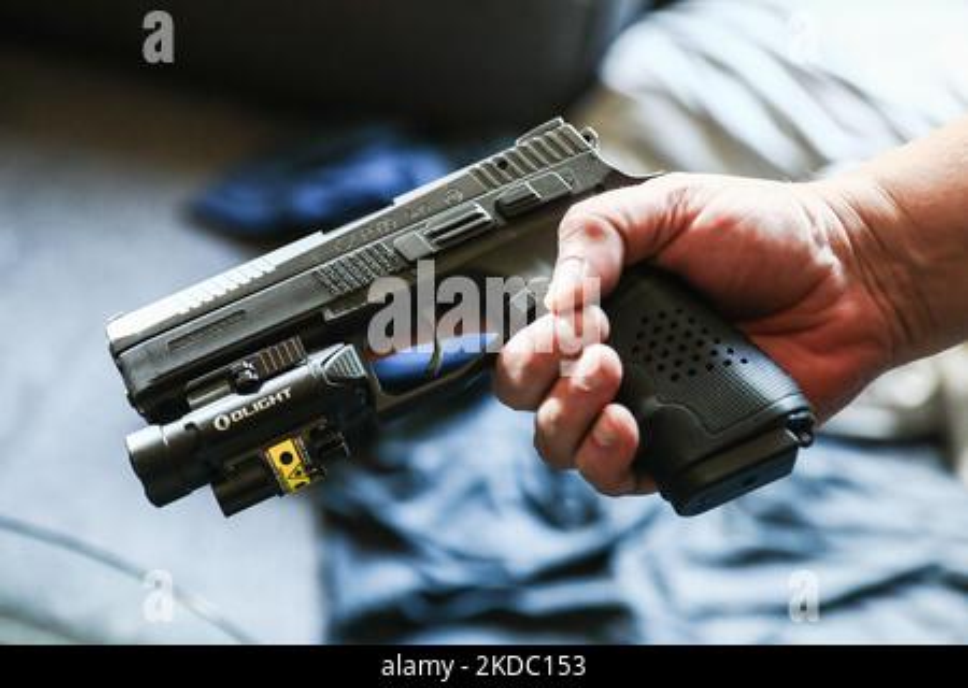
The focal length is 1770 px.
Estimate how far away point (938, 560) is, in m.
0.686
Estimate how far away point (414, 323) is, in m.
0.585
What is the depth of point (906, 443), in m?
0.732
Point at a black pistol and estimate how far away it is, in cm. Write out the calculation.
Position in the image: (328, 390)
Edges: (115, 357), (760, 351)
Apparent size = sqrt((760 - 115)^2 + (357 - 351)^2) = 645 px
True size ≈ 20.5 cm
Distance = focal length * true size / apparent size = 1770 * 20.5 / 645 = 56.3 cm
